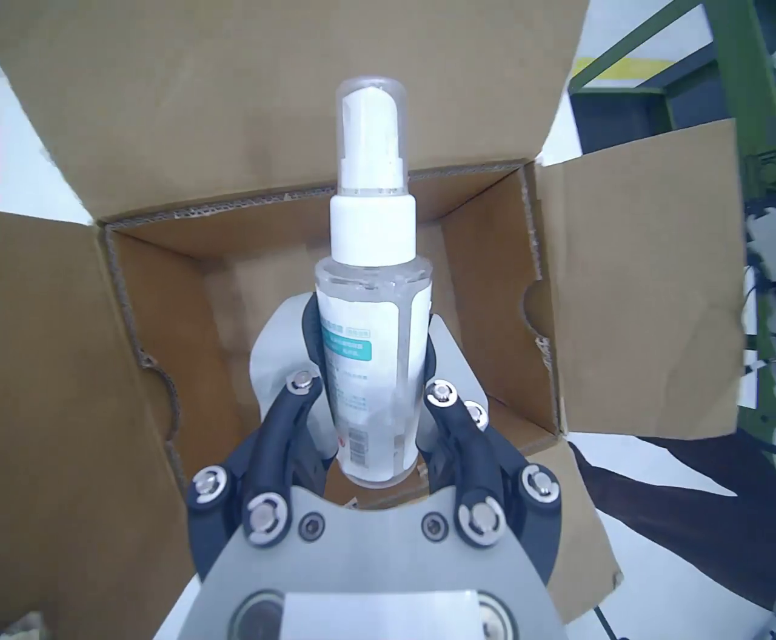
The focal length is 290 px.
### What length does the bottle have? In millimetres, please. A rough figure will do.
About 155 mm.

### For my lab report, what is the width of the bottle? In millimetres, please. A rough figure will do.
I'd put it at 40 mm.

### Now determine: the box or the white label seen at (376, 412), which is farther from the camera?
It would be the box.

